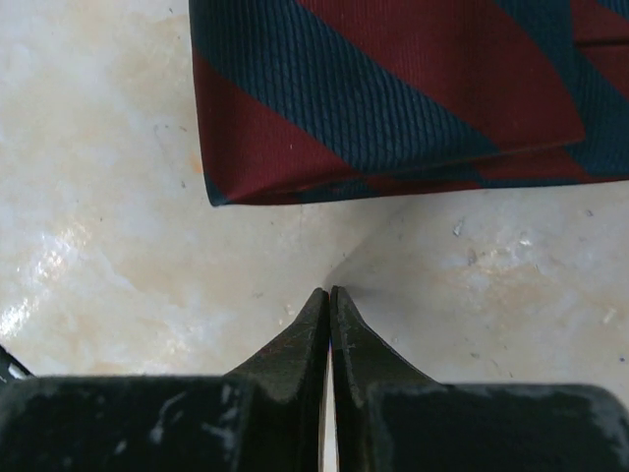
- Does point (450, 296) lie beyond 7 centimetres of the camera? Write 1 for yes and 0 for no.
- 1
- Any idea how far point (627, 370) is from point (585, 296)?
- 3.1 centimetres
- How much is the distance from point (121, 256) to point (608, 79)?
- 17.4 centimetres
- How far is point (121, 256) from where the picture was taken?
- 16.9 centimetres
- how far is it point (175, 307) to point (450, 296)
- 10.5 centimetres
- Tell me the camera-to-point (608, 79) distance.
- 11.1 centimetres
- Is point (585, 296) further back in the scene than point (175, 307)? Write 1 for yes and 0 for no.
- 0
